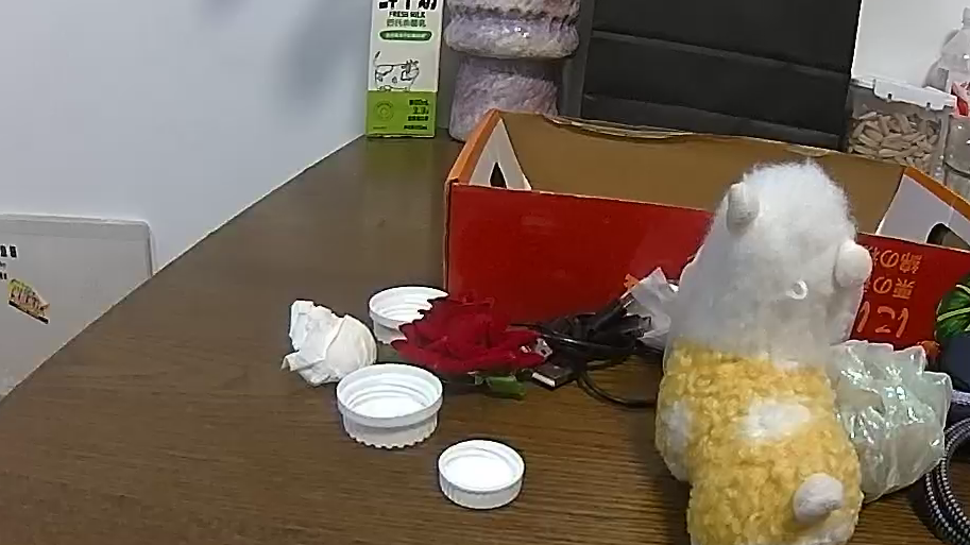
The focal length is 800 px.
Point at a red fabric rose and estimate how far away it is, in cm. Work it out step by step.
Pixel: (461, 334)
Edges: (404, 335), (538, 335)
Span in pixels = 538 − 404 = 134 px
Real span ≈ 5.7 cm
Distance from the camera = focal length × real span ÷ span in pixels = 800 × 5.7 ÷ 134 = 34.0 cm
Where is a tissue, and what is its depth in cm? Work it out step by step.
Pixel: (330, 343)
Edges: (314, 384), (340, 315)
Span in pixels = √((340 − 314)² + (384 − 315)²) = 74 px
Real span ≈ 3.2 cm
Distance from the camera = focal length × real span ÷ span in pixels = 800 × 3.2 ÷ 74 = 34.6 cm
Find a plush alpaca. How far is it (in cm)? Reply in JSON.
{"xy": [773, 286], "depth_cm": 24.5}
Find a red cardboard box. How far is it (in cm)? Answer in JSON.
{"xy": [561, 214], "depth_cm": 36.4}
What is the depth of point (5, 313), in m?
1.02
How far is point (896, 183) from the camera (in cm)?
58.5
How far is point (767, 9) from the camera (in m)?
0.68
